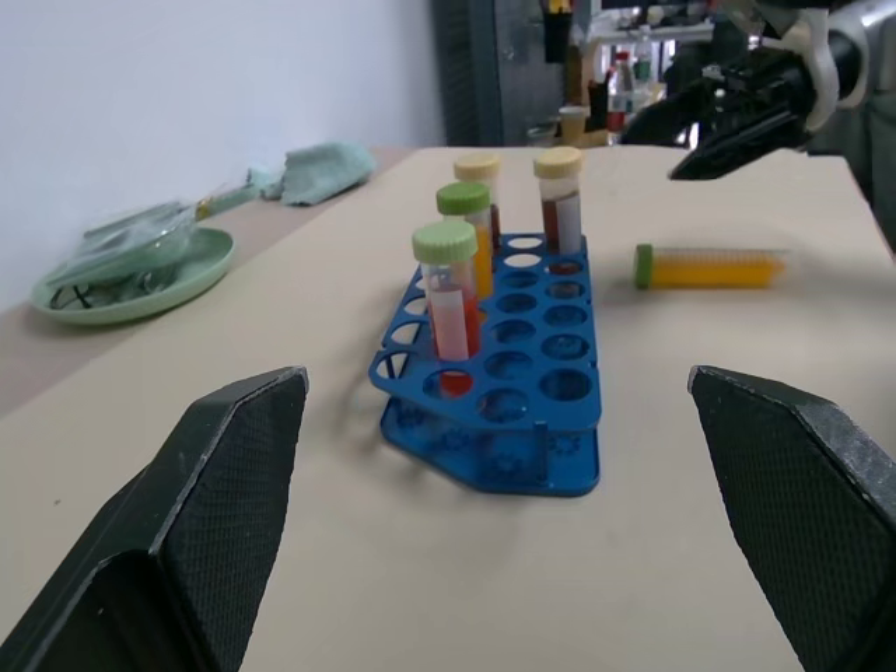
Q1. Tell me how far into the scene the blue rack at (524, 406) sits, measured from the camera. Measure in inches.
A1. 11.1 inches

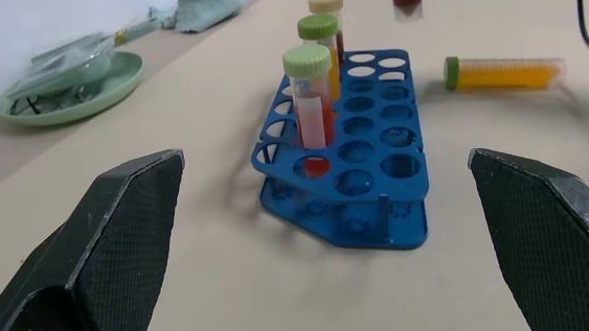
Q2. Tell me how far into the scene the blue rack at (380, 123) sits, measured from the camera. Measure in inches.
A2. 13.0 inches

